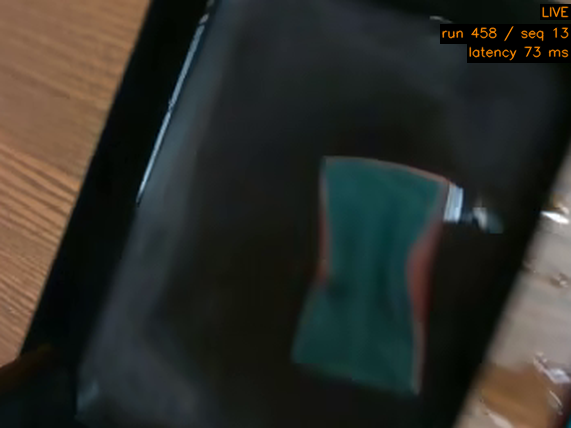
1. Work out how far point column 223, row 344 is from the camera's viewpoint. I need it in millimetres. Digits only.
264
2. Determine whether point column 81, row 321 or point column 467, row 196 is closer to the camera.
point column 467, row 196
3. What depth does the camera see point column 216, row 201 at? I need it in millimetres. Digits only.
265
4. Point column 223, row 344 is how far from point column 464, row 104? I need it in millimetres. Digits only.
162
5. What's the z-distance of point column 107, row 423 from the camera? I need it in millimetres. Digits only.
282
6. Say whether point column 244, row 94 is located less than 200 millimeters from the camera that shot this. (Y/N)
N.
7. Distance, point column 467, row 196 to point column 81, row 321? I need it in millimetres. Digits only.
199
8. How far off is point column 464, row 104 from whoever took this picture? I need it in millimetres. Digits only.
229
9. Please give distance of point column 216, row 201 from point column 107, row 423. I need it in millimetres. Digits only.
128
